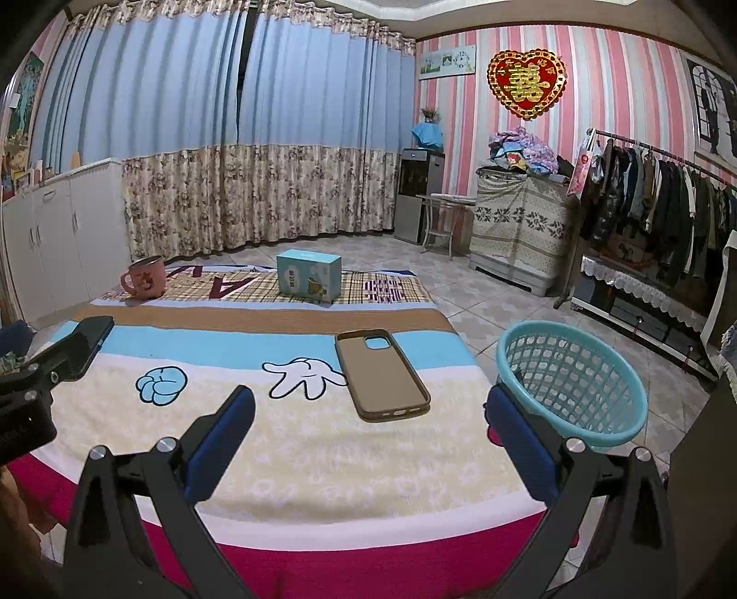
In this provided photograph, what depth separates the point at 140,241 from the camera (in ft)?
5.592

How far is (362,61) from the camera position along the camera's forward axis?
2195 mm

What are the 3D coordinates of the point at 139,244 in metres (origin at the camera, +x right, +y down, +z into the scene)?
(-1.868, -0.472, 1.710)

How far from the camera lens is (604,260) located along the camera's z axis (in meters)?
1.543

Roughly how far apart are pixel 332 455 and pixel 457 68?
11.321ft

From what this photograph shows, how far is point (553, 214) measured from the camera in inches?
64.68

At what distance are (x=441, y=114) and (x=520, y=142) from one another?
4.074 feet

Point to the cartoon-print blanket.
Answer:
(294, 443)

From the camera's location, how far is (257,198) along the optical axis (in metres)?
2.301

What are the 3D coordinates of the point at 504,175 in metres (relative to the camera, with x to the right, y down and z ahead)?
(1.029, -0.968, 1.842)

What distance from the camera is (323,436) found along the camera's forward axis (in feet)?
0.750

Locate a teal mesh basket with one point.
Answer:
[571,383]

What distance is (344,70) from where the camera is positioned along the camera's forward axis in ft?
7.088

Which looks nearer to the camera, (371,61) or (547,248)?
(547,248)

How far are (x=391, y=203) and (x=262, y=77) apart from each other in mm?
1993

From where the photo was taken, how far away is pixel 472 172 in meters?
2.542

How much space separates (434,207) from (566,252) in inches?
55.33

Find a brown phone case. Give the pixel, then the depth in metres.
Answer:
[381,374], 0.312 metres

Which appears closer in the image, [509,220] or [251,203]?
[509,220]
